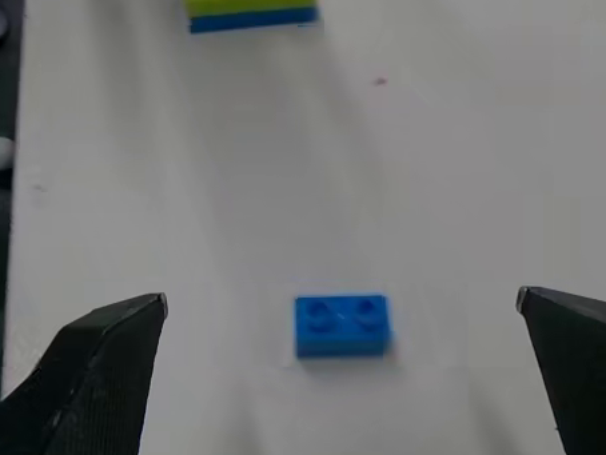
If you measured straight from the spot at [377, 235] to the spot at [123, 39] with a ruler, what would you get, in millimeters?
160 mm
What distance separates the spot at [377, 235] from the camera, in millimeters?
210 mm
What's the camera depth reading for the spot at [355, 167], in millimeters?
227 mm
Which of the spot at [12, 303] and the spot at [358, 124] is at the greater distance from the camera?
The spot at [358, 124]
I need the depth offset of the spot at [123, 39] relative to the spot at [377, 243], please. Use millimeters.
54 mm
